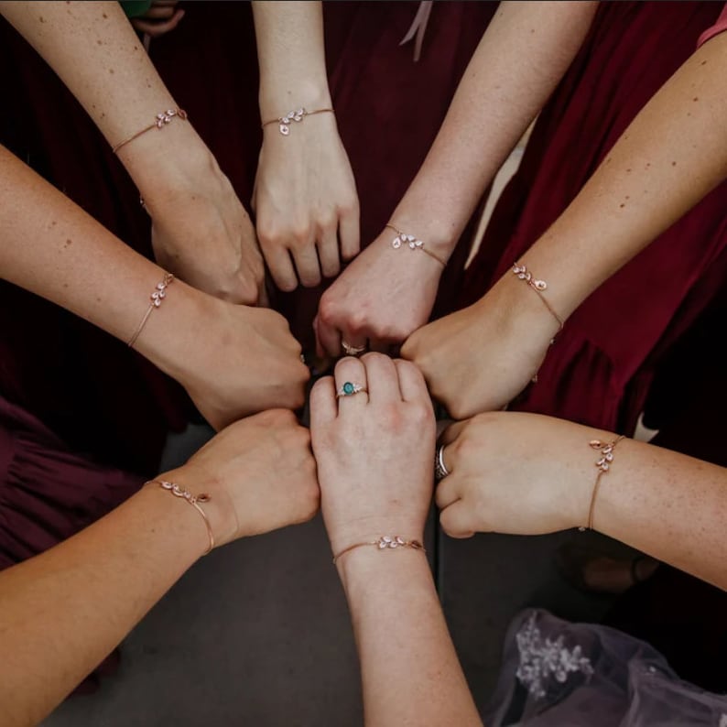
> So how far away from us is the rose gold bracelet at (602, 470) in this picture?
roughly 25 in
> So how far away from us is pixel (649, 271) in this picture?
roughly 28 in
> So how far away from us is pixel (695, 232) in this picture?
roughly 27 in
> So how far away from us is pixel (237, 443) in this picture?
roughly 26 in
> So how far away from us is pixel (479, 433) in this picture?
roughly 26 in
